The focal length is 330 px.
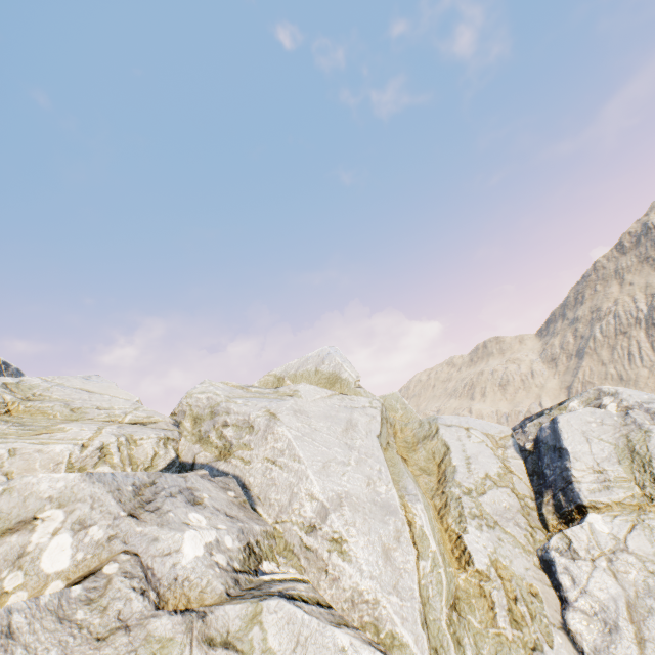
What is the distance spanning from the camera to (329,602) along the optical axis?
6.04 m

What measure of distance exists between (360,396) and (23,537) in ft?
30.9

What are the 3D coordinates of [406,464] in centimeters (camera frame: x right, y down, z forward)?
(263, 454, 1088)

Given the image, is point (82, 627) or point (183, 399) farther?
point (183, 399)

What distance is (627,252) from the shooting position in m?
78.8

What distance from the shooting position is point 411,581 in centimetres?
632

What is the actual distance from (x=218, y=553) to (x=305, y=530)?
1.79 m

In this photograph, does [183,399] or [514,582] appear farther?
[183,399]

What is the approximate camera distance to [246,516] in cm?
751

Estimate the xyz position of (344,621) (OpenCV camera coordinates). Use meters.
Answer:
(0.29, 5.12, 5.70)

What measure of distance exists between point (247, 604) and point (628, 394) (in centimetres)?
1197

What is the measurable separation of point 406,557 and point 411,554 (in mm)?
170

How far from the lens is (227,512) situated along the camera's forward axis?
7.44 meters

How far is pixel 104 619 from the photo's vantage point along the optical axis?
5.07 meters

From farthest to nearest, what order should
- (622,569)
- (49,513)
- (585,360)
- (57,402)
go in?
(585,360)
(57,402)
(622,569)
(49,513)

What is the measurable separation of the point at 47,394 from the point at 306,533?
35.7 ft

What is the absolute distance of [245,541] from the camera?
22.3 ft

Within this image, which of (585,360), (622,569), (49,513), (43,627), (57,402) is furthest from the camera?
(585,360)

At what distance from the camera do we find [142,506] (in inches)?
266

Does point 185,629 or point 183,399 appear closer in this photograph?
point 185,629

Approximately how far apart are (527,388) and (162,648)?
8760 cm

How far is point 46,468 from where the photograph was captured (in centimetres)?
803

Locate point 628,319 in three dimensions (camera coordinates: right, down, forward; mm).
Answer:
(57692, -1469, 62688)
